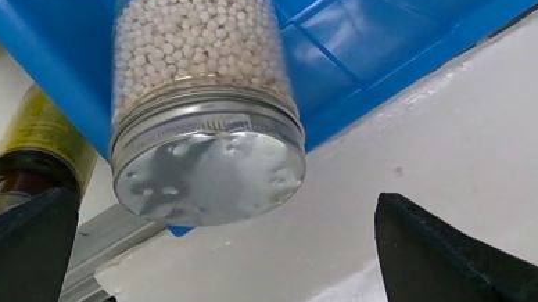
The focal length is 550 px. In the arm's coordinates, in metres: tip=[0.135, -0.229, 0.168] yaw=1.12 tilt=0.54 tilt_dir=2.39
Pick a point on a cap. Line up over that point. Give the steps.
Cap: at (208, 169)
Spot straight below the gripper: (216, 184)
Error right in the image ≈ -0.003 m
Error up in the image ≈ 0.005 m
Image right, in the arm's axes = (cos(yaw), sin(yaw)) = (cos(1.12), sin(1.12)) = (0.436, 0.900)
Image up, in the arm's axes = (-sin(yaw), cos(yaw)) = (-0.900, 0.436)
Move = error right × image right + error up × image up = -0.003 × (0.436, 0.900) + 0.005 × (-0.900, 0.436) = (-0.006, -0.001) m
Target = tip + move = (0.135, -0.229) + (-0.006, -0.001) = (0.129, -0.230) m
Length of the move = √((-0.006)² + (-0.001)²) = 0.006 m
Lined up to begin with (within 0.02 m)? 0.006 < 0.02, so yes
